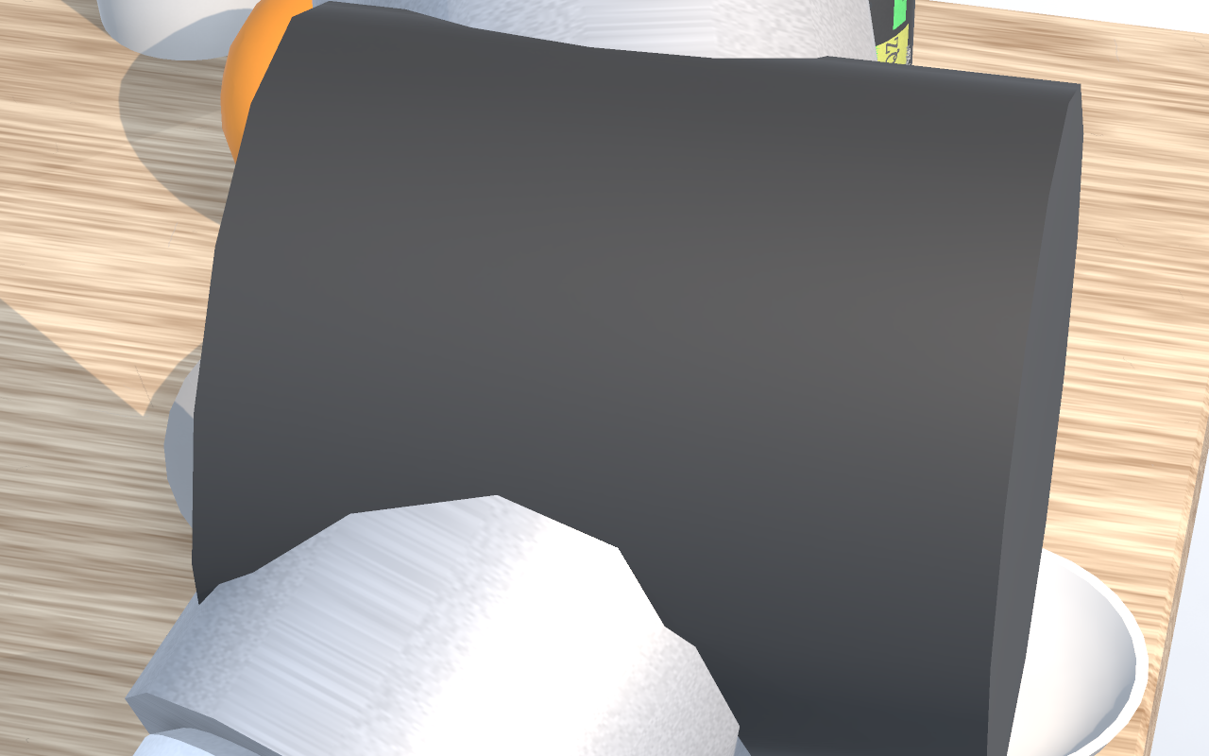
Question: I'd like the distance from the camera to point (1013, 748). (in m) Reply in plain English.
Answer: Point (1013, 748) appears at a camera distance of 1.11m.

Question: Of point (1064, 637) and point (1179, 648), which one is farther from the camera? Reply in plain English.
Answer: Comparing point (1179, 648) with point (1064, 637), the object at greater depth is point (1179, 648).

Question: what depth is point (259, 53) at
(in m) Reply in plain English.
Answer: The z-distance from the camera to point (259, 53) is 1.25m.

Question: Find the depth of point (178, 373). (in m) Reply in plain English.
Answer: The camera is separated from point (178, 373) by 1.24m.

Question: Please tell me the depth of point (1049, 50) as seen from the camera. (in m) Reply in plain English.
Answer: The estimated depth of point (1049, 50) from the camera is 1.36m.

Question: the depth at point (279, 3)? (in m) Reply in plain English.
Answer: Seen from the camera, point (279, 3) lies at a depth of 1.25m.

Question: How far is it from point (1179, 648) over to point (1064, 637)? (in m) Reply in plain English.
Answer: The real-world distance between point (1179, 648) and point (1064, 637) is approximately 0.69m.

